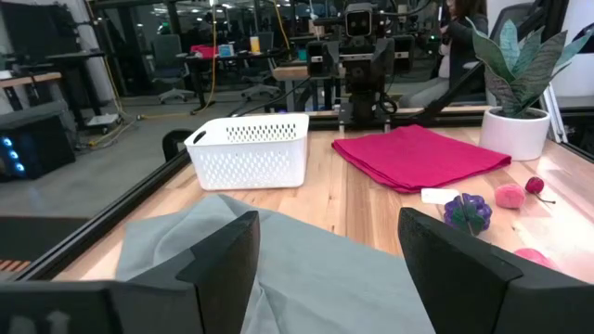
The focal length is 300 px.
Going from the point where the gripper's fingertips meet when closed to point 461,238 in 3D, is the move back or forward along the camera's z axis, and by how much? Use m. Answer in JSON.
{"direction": "back", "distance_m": 0.031}

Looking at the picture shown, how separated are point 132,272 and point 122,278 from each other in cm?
1.1

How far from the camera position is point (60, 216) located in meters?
2.109

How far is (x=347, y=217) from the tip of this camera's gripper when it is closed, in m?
0.303

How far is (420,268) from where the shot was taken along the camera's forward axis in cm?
9.0

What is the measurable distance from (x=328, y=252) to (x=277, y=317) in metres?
0.099

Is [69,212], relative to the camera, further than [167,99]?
No

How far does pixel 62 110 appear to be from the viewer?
304.6 centimetres

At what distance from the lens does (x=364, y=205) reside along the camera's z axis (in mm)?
428

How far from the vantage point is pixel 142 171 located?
2.771 metres

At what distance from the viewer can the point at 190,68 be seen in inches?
172.90

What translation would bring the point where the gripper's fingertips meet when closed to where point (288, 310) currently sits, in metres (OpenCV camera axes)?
(-0.021, 0.107, 0.161)

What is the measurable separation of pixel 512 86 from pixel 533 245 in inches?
11.20

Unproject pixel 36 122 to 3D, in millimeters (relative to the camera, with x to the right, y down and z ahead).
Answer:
(-2426, -443, 2738)

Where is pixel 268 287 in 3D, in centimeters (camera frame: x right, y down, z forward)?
(-3.1, 11.5, 29.5)

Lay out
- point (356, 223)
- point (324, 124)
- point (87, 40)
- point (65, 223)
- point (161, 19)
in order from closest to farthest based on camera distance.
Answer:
point (356, 223) → point (324, 124) → point (65, 223) → point (87, 40) → point (161, 19)

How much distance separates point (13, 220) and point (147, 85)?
3.283 metres

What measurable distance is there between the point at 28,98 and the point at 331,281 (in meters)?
4.094

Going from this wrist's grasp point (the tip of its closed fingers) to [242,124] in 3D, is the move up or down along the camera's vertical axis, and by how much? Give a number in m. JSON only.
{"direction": "up", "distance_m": 0.108}

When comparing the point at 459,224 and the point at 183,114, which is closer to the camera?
the point at 459,224

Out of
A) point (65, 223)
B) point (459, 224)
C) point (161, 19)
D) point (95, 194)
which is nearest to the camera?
point (459, 224)

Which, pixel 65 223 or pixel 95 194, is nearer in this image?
pixel 65 223

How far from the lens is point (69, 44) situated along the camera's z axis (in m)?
3.493

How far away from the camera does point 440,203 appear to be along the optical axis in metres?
0.413

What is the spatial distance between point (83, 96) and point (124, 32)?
126.4cm

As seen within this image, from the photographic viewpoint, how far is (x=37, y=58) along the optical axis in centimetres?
312.0

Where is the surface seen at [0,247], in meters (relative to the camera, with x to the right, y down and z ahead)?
(-1.829, 0.471, 1.821)
